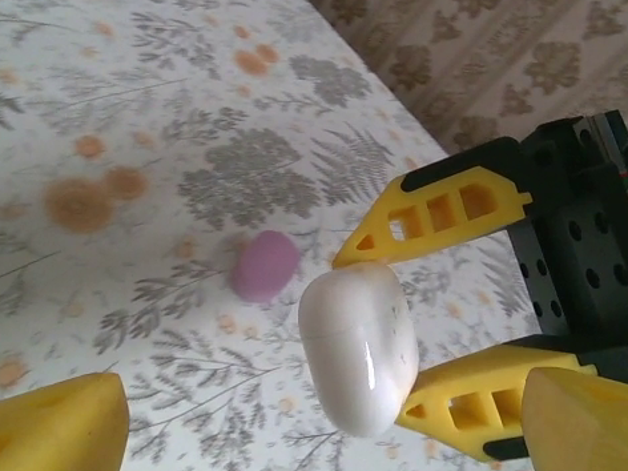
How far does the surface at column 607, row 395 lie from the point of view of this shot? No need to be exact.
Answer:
8 cm
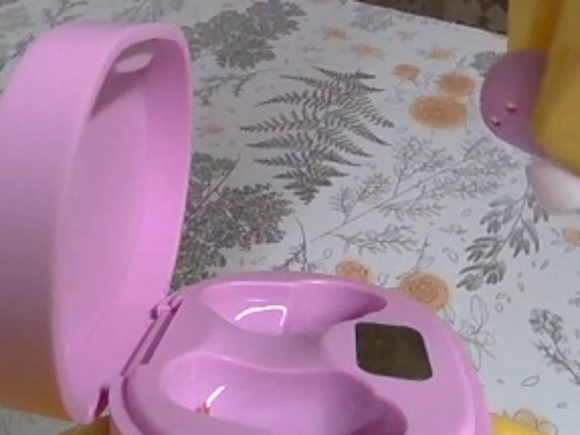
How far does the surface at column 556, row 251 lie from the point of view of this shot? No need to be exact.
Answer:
45 cm
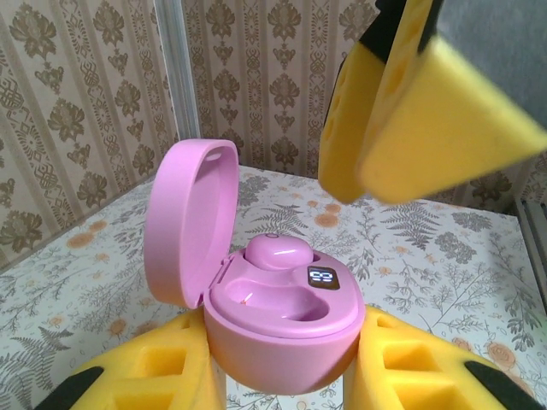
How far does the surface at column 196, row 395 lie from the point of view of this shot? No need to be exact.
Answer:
6 cm
